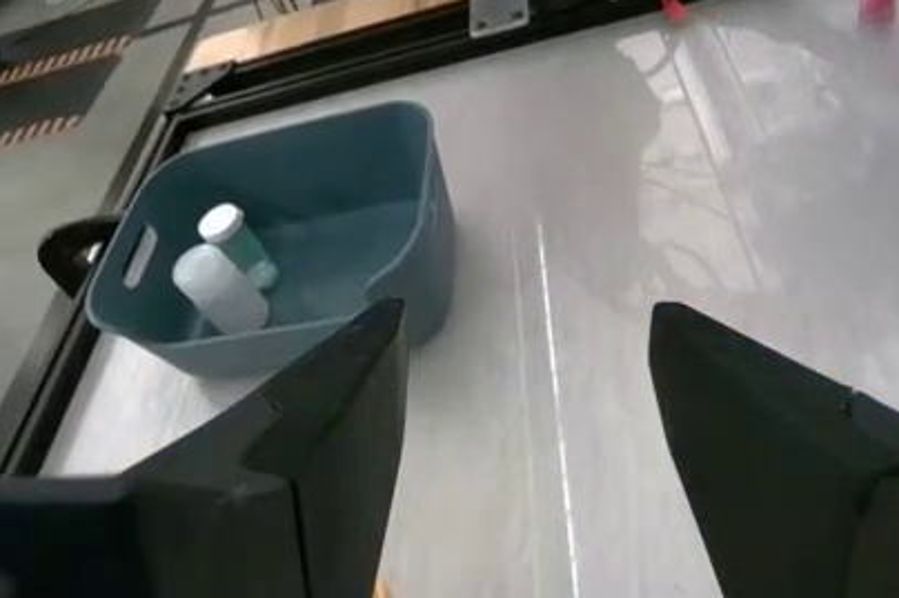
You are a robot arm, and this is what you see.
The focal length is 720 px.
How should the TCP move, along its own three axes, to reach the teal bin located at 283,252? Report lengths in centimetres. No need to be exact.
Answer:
14 centimetres left; 15 centimetres down; 36 centimetres forward.
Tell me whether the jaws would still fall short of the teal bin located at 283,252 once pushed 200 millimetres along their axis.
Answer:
Yes.
